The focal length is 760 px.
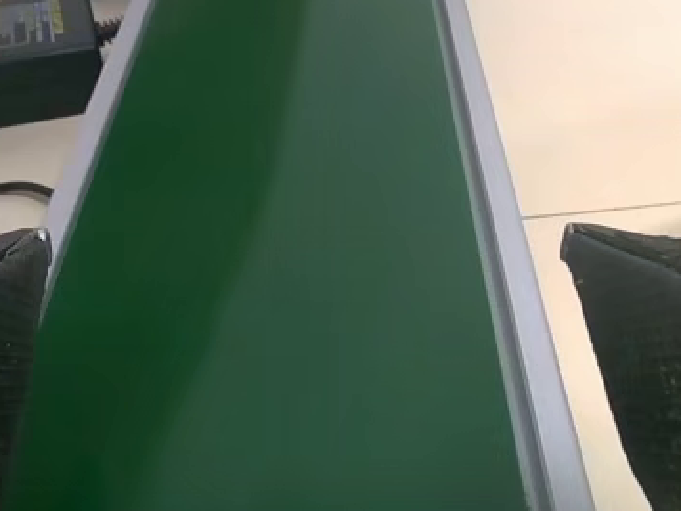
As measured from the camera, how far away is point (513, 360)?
13.3 cm

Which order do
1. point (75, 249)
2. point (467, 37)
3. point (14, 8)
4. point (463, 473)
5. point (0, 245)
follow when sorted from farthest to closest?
point (14, 8), point (467, 37), point (75, 249), point (463, 473), point (0, 245)

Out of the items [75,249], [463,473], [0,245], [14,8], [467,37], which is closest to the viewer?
[0,245]

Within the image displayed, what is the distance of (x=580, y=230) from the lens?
10.3 centimetres

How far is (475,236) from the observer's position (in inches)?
6.01

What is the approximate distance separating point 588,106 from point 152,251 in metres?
0.236

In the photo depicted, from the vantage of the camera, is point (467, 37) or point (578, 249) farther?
point (467, 37)

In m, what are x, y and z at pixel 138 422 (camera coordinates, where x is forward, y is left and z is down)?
(0.116, 0.031, 0.026)

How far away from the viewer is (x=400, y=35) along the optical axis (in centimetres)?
20.2

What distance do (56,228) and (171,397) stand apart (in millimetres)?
47

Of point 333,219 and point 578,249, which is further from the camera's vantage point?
point 333,219

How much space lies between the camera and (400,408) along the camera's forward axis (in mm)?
124

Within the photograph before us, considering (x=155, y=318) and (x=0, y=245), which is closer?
(x=0, y=245)

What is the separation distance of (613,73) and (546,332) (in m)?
0.240

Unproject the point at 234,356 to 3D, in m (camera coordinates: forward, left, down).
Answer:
(0.128, 0.018, 0.017)

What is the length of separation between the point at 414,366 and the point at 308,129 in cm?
6.6

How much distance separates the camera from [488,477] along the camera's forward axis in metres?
0.118

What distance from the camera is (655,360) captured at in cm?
8.7

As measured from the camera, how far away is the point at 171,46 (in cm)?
19.4

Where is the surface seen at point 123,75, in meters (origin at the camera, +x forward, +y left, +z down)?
(0.184, 0.055, -0.045)

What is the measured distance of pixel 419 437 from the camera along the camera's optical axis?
0.397ft

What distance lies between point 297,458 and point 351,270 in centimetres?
3.9

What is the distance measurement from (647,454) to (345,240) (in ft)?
0.236
